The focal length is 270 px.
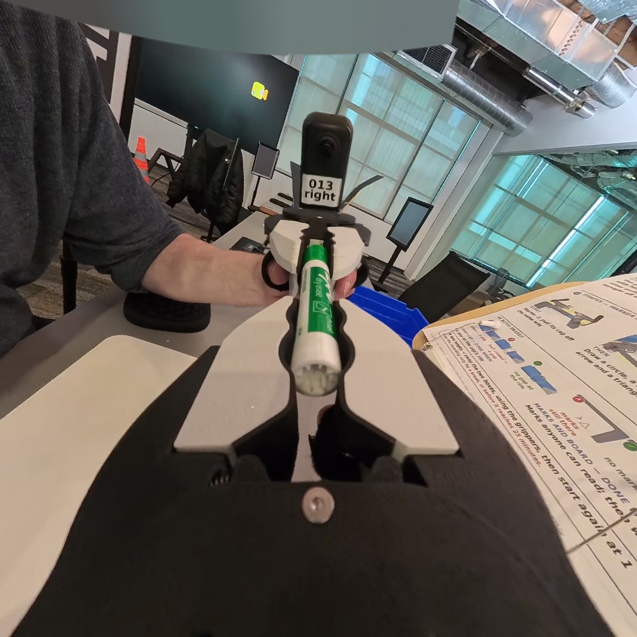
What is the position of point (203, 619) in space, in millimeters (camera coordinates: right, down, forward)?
(-16, 42, 37)

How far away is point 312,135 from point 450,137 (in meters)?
5.553

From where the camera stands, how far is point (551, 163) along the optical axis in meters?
4.391

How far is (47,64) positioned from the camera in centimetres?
22.6

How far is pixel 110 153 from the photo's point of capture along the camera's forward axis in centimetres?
30.5

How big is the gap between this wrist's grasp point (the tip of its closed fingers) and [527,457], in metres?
0.193

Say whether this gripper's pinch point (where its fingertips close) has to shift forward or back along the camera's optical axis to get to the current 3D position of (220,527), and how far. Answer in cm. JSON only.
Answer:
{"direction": "back", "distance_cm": 9.8}

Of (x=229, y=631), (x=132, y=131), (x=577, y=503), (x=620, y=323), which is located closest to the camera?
(x=229, y=631)

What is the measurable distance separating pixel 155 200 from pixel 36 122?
143 millimetres

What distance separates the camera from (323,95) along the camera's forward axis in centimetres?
402.5

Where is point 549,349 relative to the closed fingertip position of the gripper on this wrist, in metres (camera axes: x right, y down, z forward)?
(0.233, 0.039, 0.124)

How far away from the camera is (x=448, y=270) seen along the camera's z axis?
1450mm

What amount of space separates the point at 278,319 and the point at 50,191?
32.4 cm

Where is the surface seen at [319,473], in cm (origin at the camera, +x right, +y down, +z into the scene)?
(0.1, 18.4, 31.8)

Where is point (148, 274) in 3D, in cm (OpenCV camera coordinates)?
(-25.4, -6.6, 39.9)

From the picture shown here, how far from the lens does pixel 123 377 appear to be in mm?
320

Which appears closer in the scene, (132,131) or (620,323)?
(620,323)

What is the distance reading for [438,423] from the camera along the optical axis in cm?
6.9

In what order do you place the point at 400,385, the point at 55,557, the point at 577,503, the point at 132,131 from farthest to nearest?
the point at 132,131 → the point at 55,557 → the point at 577,503 → the point at 400,385

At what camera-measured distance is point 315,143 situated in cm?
24.1

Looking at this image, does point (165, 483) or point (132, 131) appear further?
point (132, 131)

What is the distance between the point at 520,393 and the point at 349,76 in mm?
5230

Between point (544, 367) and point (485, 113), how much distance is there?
17.197ft

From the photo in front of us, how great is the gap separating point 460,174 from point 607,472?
567.3 cm

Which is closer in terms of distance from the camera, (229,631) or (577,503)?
(229,631)

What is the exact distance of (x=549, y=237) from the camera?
4998 mm

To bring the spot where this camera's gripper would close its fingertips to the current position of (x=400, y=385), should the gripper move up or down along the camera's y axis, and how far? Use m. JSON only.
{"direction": "down", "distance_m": 0.028}
